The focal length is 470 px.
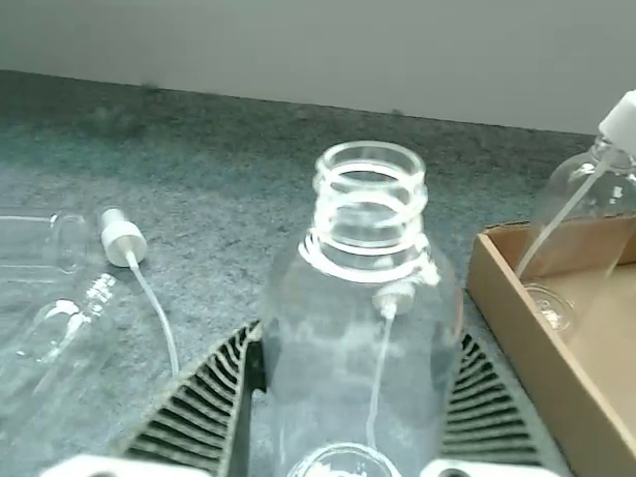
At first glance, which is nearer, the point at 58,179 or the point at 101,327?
the point at 101,327

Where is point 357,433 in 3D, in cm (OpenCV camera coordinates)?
(0.9, 4.4, 10.5)

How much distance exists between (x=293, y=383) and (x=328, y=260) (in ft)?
0.10

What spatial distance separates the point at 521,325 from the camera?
0.22 m

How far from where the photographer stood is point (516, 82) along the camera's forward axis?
405 mm

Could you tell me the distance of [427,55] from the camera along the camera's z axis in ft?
1.33

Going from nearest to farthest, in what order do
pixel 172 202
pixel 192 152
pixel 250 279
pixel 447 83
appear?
pixel 250 279 < pixel 172 202 < pixel 192 152 < pixel 447 83

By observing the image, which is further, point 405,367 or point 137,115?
point 137,115

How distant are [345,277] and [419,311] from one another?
17 millimetres

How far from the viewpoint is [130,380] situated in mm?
229

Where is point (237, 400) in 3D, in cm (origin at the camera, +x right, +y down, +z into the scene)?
(-1.7, 3.4, 9.7)

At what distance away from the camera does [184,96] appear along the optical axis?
1.519 ft

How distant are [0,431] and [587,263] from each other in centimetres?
27.8

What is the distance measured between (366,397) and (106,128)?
38.8cm

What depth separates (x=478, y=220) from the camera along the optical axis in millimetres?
325

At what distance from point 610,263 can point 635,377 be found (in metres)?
0.06

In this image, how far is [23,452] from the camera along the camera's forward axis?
0.20m

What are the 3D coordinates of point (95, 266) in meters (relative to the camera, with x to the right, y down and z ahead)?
(-0.134, 0.017, 0.287)

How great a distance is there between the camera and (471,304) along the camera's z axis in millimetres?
267

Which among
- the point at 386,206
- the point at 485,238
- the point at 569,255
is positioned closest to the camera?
the point at 386,206

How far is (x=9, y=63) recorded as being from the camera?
49.5 centimetres

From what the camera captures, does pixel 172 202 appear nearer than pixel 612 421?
No
